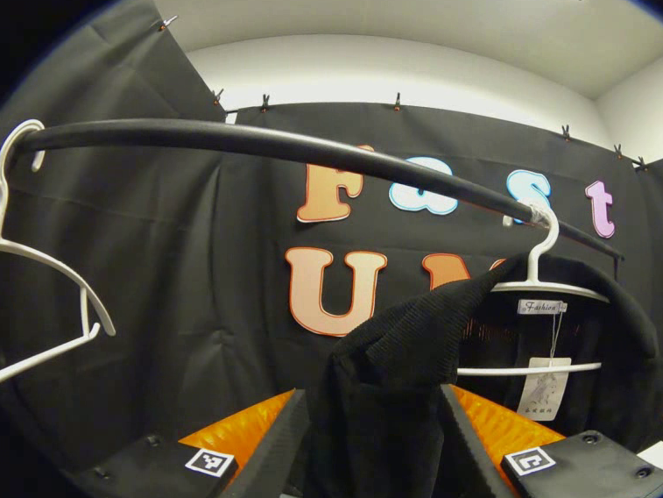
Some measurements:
What's the camera's distance to point [459, 239]?
about 83.0 cm
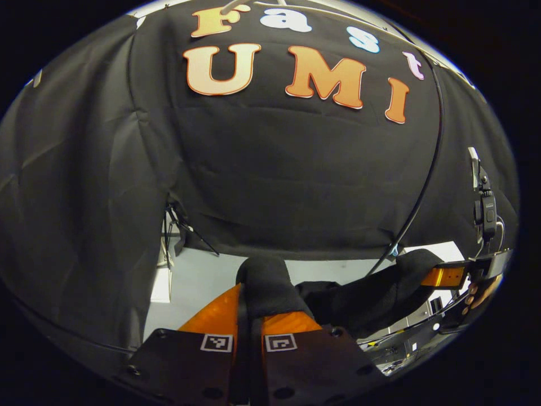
What's the camera's distance to point [186, 132]?
about 71.2 cm
